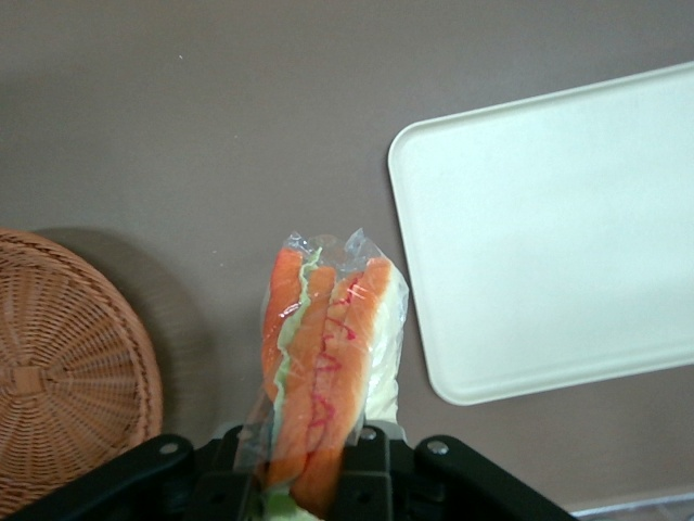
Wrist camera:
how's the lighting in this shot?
a bit dim, soft shadows
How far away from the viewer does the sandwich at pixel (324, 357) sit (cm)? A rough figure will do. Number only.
13
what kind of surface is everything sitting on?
plain grey tabletop
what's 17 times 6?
17 times 6 is 102.
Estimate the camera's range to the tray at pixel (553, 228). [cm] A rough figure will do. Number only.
39
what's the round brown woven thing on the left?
It's a wicker basket.
